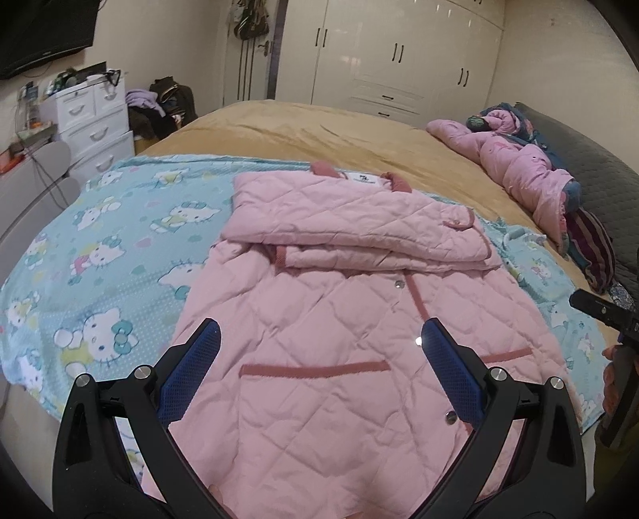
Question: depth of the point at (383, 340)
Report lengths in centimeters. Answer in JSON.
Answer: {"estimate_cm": 25.0}

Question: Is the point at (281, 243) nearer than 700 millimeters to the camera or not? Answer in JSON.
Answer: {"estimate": true}

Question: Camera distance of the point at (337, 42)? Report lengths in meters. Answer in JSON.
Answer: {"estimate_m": 1.813}

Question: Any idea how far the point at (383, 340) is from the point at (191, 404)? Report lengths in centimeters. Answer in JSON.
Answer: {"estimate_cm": 20.2}

